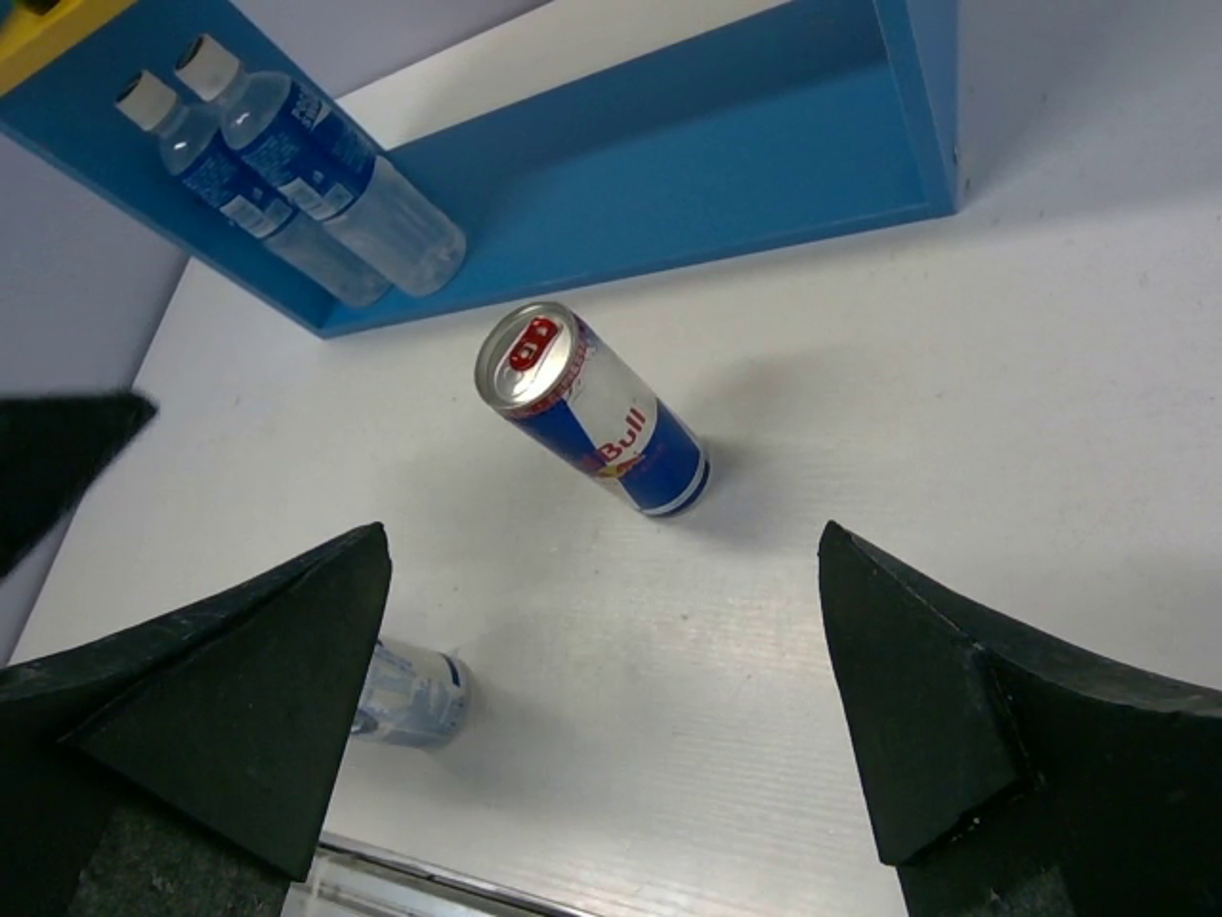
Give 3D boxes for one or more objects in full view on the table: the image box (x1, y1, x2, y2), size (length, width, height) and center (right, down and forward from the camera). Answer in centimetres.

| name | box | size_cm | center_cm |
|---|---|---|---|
| red bull can | [475, 302, 710, 518] | [5.0, 4.9, 13.2] | [0.1, -1.4, 35.6] |

